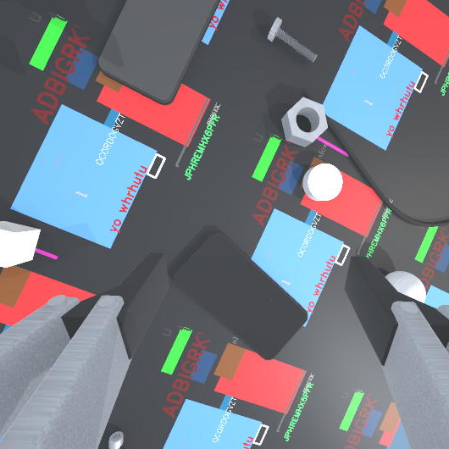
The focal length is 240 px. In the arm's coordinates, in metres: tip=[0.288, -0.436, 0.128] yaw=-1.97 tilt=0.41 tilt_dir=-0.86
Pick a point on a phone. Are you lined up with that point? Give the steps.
Phone: pixel (241, 296)
Spot straight below the gripper: (230, 234)
Offset right in the image: about 0.011 m
Offset up in the image: about -0.063 m
Image right, in the arm's axes = (cos(yaw), sin(yaw)) = (cos(-1.97), sin(-1.97)) = (-0.389, -0.921)
Image up, in the arm's axes = (-sin(yaw), cos(yaw)) = (0.921, -0.389)
Move = offset right * image right + offset up * image up = 0.011 * (-0.389, -0.921) + (-0.063) * (0.921, -0.389) = (-0.062, 0.014) m
New position = tip + move = (0.288, -0.436) + (-0.062, 0.014) = (0.226, -0.422) m
Distance to move = sqrt((-0.062)^2 + 0.014^2) = 0.064 m
Lined up (within 0.02 m)? 0.064 >= 0.02, so no
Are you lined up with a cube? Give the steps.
Cube: pixel (2, 243)
Spot straight below the gripper: (230, 234)
Offset right in the image: about -0.183 m
Offset up in the image: about -0.002 m
Image right, in the arm's axes = (cos(yaw), sin(yaw)) = (cos(-1.97), sin(-1.97)) = (-0.389, -0.921)
Image up, in the arm's axes = (-sin(yaw), cos(yaw)) = (0.921, -0.389)
Move = offset right * image right + offset up * image up = -0.183 * (-0.389, -0.921) + (-0.002) * (0.921, -0.389) = (0.069, 0.169) m
New position = tip + move = (0.288, -0.436) + (0.069, 0.169) = (0.357, -0.267) m
Distance to move = sqrt(0.069^2 + 0.169^2) = 0.183 m
Lined up (within 0.02 m)? 0.183 >= 0.02, so no
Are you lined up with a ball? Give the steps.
Ball: pixel (407, 285)
Spot straight below the gripper: (230, 234)
Offset right in the image: about 0.180 m
Offset up in the image: about -0.049 m
Image right, in the arm's axes = (cos(yaw), sin(yaw)) = (cos(-1.97), sin(-1.97)) = (-0.389, -0.921)
Image up, in the arm's axes = (-sin(yaw), cos(yaw)) = (0.921, -0.389)
Move = offset right * image right + offset up * image up = 0.180 * (-0.389, -0.921) + (-0.049) * (0.921, -0.389) = (-0.115, -0.147) m
New position = tip + move = (0.288, -0.436) + (-0.115, -0.147) = (0.173, -0.583) m
Distance to move = sqrt((-0.115)^2 + (-0.147)^2) = 0.187 m
Lined up (within 0.02 m)? 0.187 >= 0.02, so no
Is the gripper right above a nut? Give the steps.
Nut: pixel (313, 118)
Spot straight below the gripper: (230, 234)
Offset right in the image: about 0.085 m
Offset up in the image: about 0.122 m
Image right, in the arm's axes = (cos(yaw), sin(yaw)) = (cos(-1.97), sin(-1.97)) = (-0.389, -0.921)
Image up, in the arm's axes = (-sin(yaw), cos(yaw)) = (0.921, -0.389)
Move = offset right * image right + offset up * image up = 0.085 * (-0.389, -0.921) + 0.122 * (0.921, -0.389) = (0.079, -0.126) m
New position = tip + move = (0.288, -0.436) + (0.079, -0.126) = (0.367, -0.562) m
Distance to move = sqrt(0.079^2 + (-0.126)^2) = 0.149 m
Lined up (within 0.02 m)? 0.149 >= 0.02, so no
